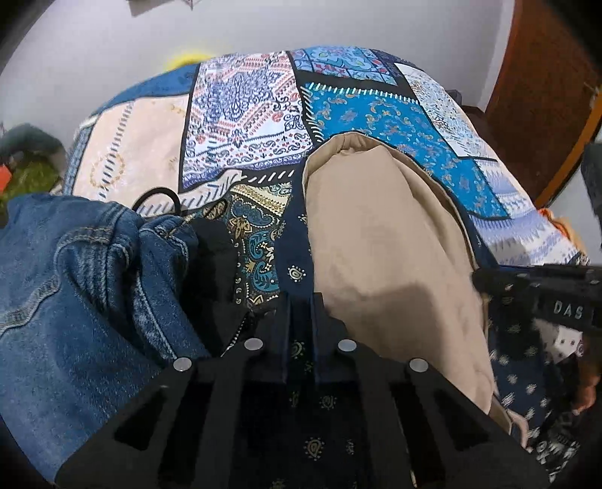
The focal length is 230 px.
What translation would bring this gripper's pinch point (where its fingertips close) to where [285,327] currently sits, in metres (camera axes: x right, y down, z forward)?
(-0.006, -0.002, -0.045)

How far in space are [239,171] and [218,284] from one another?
135 mm

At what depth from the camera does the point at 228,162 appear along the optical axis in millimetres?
240

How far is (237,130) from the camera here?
0.252 metres

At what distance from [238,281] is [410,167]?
15.9 centimetres

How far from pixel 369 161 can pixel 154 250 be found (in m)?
0.154

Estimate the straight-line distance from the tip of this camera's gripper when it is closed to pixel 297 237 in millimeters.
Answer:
38

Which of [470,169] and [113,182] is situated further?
[470,169]

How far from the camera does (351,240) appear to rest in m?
0.132

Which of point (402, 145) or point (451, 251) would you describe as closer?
point (451, 251)

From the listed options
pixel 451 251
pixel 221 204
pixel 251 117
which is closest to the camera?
pixel 451 251

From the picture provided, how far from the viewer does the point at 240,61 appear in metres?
0.297

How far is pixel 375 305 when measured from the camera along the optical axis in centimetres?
11.7

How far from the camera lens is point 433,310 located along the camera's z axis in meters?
0.109

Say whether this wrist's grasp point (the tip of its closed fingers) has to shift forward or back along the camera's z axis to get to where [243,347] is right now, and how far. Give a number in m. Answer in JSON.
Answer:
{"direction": "back", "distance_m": 0.059}

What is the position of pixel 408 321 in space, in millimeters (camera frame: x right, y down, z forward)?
(58, 43, 111)

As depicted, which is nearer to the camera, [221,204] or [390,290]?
[390,290]

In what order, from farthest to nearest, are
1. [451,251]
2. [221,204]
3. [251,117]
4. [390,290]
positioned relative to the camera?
[251,117]
[221,204]
[451,251]
[390,290]

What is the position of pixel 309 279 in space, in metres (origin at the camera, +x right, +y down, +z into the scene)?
(0.004, 0.019, 0.120)

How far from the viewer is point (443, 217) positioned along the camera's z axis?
14.9cm

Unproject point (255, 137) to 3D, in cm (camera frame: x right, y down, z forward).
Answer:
(-5.5, -12.5, 25.0)

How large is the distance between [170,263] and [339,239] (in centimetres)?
9.3

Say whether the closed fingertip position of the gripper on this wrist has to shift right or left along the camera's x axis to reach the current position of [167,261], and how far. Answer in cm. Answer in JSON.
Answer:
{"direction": "left", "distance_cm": 6.3}

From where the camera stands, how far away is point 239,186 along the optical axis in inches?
8.18

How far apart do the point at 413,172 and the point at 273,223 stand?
0.385 ft

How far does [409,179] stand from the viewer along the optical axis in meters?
0.159

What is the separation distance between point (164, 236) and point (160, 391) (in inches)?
3.28
